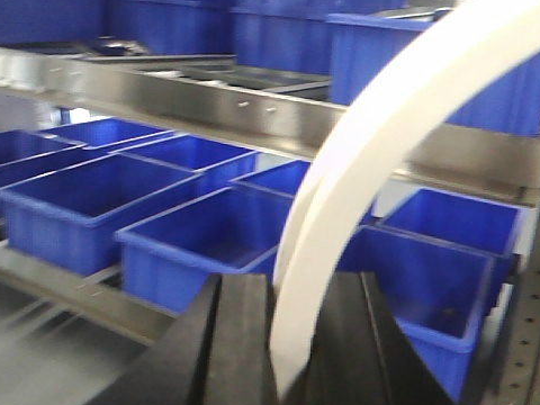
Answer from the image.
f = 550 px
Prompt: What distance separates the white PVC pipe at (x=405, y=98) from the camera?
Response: Estimated at 7.6 cm.

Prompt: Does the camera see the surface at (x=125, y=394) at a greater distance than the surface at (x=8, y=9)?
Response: No.

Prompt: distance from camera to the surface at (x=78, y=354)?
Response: Somewhere near 201.5 cm.

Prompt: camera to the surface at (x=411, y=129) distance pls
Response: The depth is 7.7 cm.

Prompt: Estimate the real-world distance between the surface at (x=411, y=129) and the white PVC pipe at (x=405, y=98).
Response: About 0.5 cm, straight-line.

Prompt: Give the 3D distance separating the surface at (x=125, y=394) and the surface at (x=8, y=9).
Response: About 141.2 cm apart.

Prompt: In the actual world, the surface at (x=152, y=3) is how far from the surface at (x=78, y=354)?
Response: My estimate is 127.9 cm.

